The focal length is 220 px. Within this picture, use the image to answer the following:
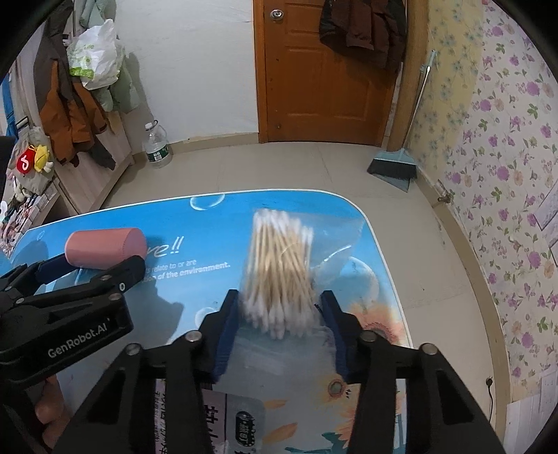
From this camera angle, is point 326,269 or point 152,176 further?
point 152,176

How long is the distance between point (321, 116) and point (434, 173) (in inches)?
31.46

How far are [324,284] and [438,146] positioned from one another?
49.42 inches

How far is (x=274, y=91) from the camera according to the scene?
1076 millimetres

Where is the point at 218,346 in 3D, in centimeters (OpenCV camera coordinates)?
(-2.3, 3.9, 6.9)

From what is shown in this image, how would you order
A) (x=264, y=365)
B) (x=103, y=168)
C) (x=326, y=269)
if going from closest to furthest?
(x=264, y=365) < (x=326, y=269) < (x=103, y=168)

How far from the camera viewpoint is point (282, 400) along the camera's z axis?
0.09 meters

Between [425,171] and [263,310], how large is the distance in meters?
1.36

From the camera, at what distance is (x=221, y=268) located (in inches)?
5.70

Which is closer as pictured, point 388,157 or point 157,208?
point 157,208

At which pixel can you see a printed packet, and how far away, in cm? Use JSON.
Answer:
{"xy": [241, 419], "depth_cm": 7.4}

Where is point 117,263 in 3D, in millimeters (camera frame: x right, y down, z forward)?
(-119, 17, 123)

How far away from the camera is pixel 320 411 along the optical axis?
85 mm

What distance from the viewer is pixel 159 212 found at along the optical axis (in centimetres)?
18.2

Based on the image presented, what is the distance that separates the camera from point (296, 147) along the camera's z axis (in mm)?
1322

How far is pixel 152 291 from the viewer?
0.428ft

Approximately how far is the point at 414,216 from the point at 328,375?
3.592 ft

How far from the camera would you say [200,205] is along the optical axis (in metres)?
0.19
